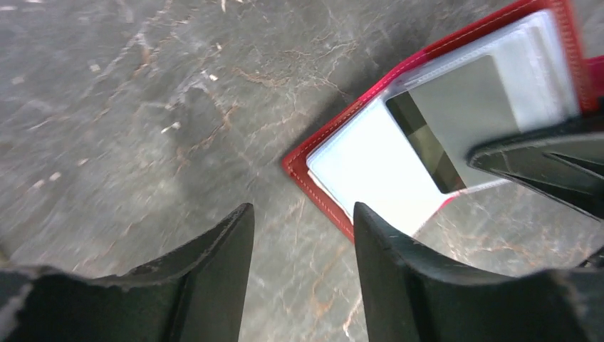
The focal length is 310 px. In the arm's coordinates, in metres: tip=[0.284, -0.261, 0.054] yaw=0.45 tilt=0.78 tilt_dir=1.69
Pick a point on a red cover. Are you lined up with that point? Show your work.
Red cover: at (471, 35)
Going straight down, the gripper lands at: (283, 193)
Gap right in the image ~ 0.081 m
Gap up in the image ~ 0.083 m
Image right, in the arm's axes = (cos(yaw), sin(yaw)) = (cos(0.45), sin(0.45)) = (0.900, 0.435)
Image up, in the arm's axes = (-sin(yaw), cos(yaw)) = (-0.435, 0.900)
Move = gap right * image right + gap up * image up = 0.081 * (0.900, 0.435) + 0.083 * (-0.435, 0.900) = (0.037, 0.110) m
Target = tip + move = (0.284, -0.261) + (0.037, 0.110) = (0.321, -0.151) m
Distance to move = sqrt(0.037**2 + 0.110**2) = 0.116 m
Lined up (within 0.02 m)? 0.116 >= 0.02, so no
